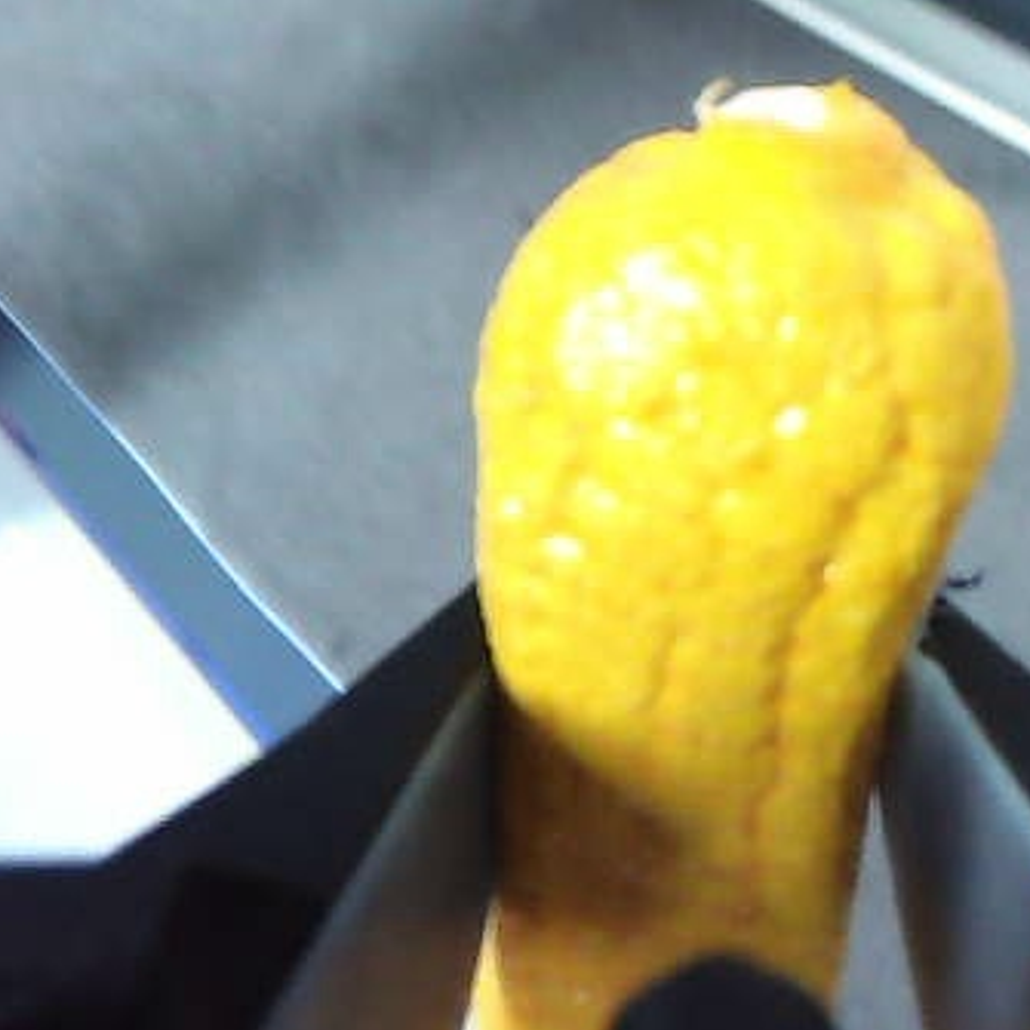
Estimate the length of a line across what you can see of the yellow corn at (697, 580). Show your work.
Actual size ≈ 3.4 cm
Opposite edges: (477, 580), (938, 582)
Size in the image = √((938 − 477)² + (582 − 580)²) = 461 px
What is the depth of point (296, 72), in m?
0.54
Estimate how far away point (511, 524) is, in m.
0.10
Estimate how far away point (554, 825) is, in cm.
10.7
